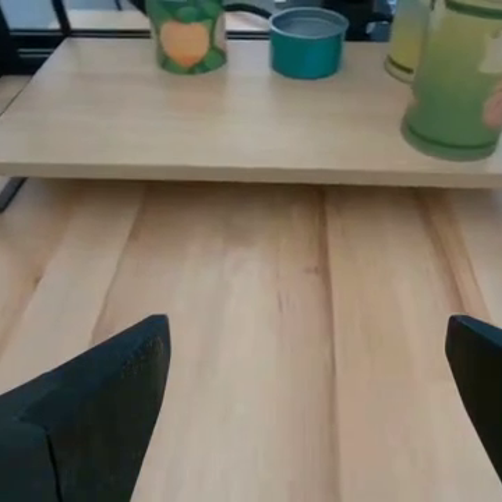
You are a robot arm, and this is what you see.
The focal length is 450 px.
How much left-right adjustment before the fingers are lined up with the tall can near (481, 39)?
right: 10.2 centimeters
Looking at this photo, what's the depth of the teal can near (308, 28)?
39.0 centimeters
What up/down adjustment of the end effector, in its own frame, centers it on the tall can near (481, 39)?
up: 7.9 centimeters
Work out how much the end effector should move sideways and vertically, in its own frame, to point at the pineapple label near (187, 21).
left: 7.8 centimeters; up: 10.3 centimeters
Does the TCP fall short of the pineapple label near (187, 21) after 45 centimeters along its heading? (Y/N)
N
